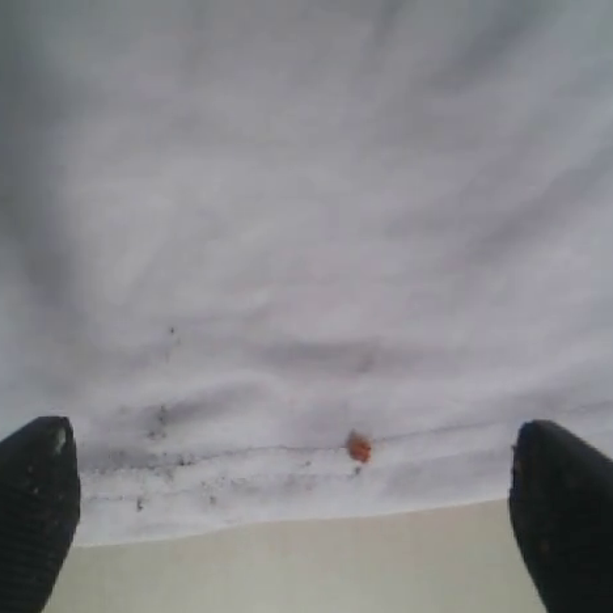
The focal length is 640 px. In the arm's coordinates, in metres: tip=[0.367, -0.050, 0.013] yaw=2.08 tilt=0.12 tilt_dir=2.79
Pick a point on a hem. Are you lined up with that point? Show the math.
Hem: at (245, 482)
Going straight down, the gripper lands at: (278, 384)
Error right in the picture ≈ -0.007 m
Error up in the picture ≈ -0.026 m
Picture right, in the arm's axes = (cos(yaw), sin(yaw)) = (cos(2.08), sin(2.08)) = (-0.487, 0.873)
Picture up, in the arm's axes = (-sin(yaw), cos(yaw)) = (-0.873, -0.487)
Move = error right * picture right + error up * picture up = -0.007 * (-0.487, 0.873) + (-0.026) * (-0.873, -0.487) = (0.026, 0.007) m
New position = tip + move = (0.367, -0.050) + (0.026, 0.007) = (0.393, -0.043) m
Length of the move = sqrt(0.026^2 + 0.007^2) = 0.027 m
Lined up (within 0.02 m)? 0.027 >= 0.02, so no
